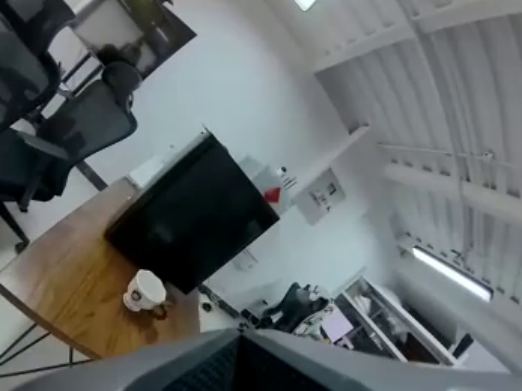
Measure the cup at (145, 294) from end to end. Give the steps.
Physical size ≈ 11.4 cm
Edge pixels: (145, 269), (145, 312)
Size in pixels = 312 - 269 = 43 px
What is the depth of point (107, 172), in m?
2.110
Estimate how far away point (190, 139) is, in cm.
219.0
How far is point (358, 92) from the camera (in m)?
2.135
